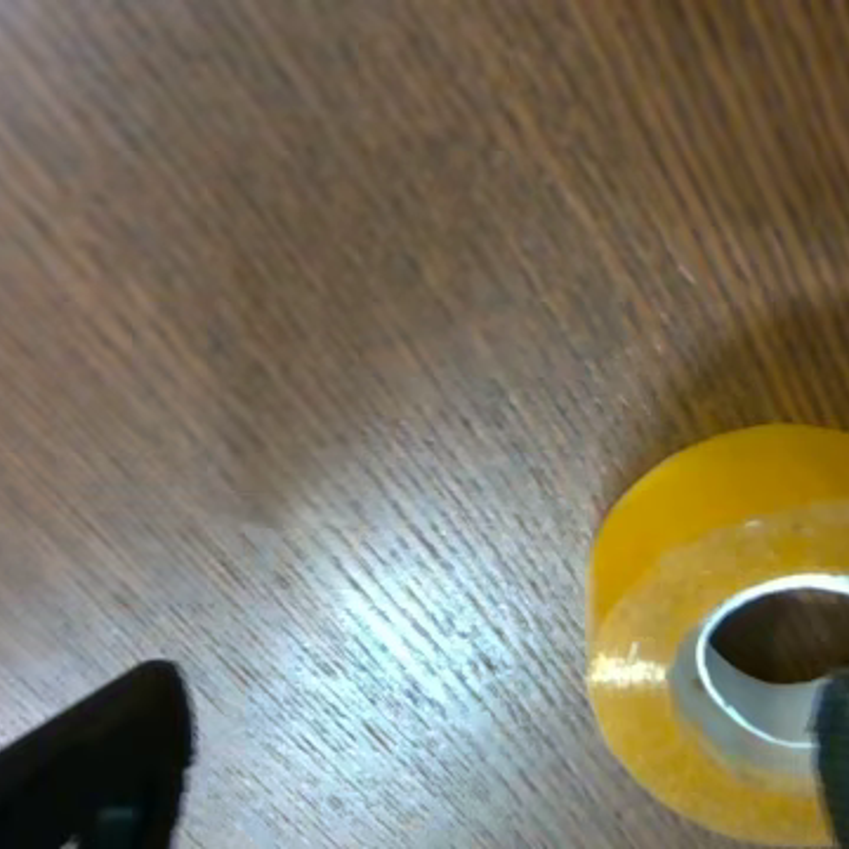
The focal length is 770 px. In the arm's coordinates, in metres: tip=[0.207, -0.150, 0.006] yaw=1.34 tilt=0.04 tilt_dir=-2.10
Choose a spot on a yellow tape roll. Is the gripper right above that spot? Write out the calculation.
Yellow tape roll: pixel (784, 508)
Going straight down, the gripper lands at: (511, 593)
Offset right in the picture ≈ 0.032 m
Offset up in the picture ≈ 0.027 m
Picture right, in the arm's axes = (cos(yaw), sin(yaw)) = (cos(1.34), sin(1.34)) = (0.229, 0.973)
Picture up, in the arm's axes = (-sin(yaw), cos(yaw)) = (-0.973, 0.229)
Move = offset right × picture right + offset up × picture up = 0.032 × (0.229, 0.973) + 0.027 × (-0.973, 0.229) = (-0.019, 0.037) m
Goal = tip + move = (0.207, -0.150) + (-0.019, 0.037) = (0.188, -0.113) m
Distance to move = √((-0.019)² + 0.037²) = 0.042 m
Lined up (within 0.02 m)? 0.042 ≥ 0.02, so no
